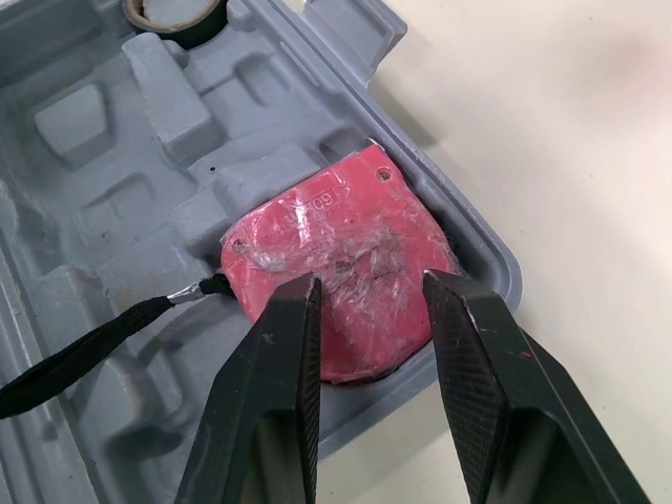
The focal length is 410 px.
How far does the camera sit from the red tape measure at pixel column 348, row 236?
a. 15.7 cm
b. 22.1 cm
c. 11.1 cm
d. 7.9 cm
c
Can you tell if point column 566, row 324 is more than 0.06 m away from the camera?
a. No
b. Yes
b
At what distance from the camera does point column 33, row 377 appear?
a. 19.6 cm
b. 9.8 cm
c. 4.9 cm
b
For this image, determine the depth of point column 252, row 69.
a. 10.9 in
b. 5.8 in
b
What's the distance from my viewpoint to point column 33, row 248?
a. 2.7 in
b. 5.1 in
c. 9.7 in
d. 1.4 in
b
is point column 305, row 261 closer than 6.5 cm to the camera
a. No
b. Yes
a
